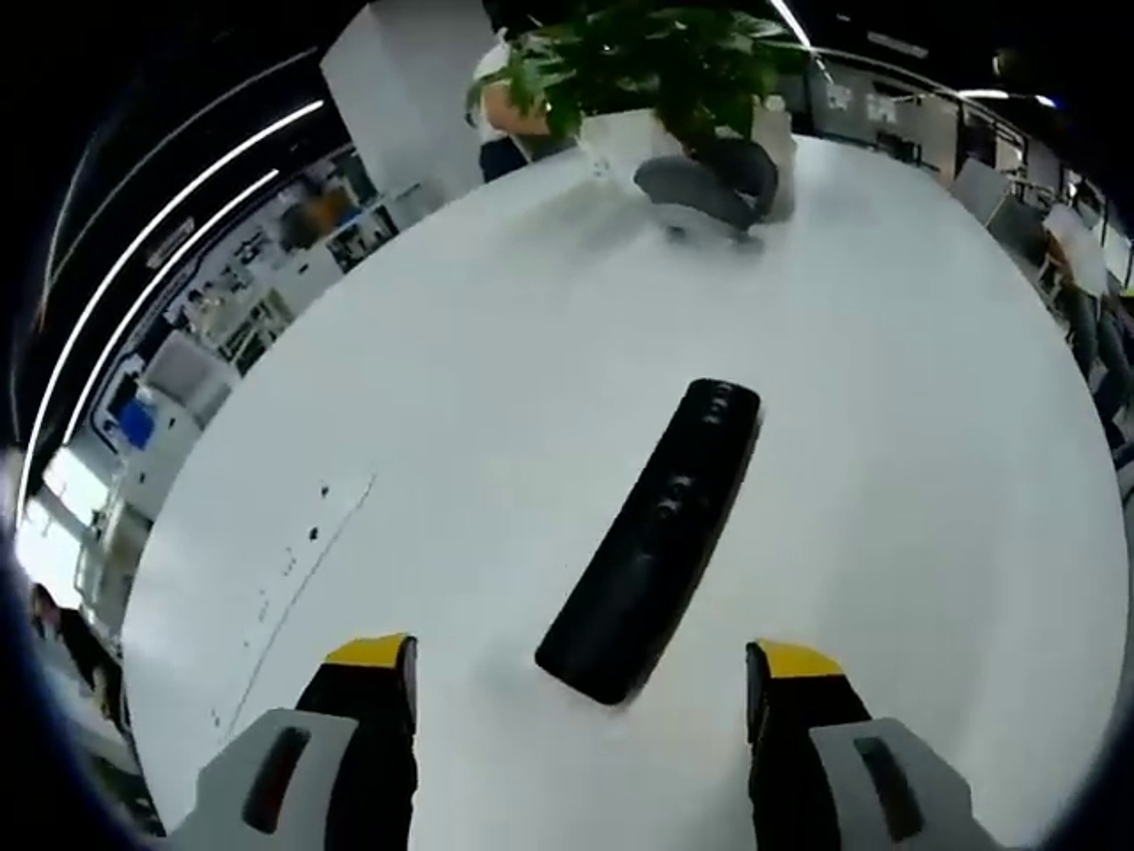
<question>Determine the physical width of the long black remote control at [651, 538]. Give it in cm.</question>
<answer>Around 4.3 cm, I'd say.</answer>
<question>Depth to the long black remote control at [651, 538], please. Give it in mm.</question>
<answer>It's roughly 146 mm from the lens.</answer>
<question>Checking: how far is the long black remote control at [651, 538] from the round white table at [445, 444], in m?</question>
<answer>Looks like 0.141 m.</answer>
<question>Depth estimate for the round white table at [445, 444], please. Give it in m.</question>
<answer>Roughly 0.221 m from the viewpoint.</answer>
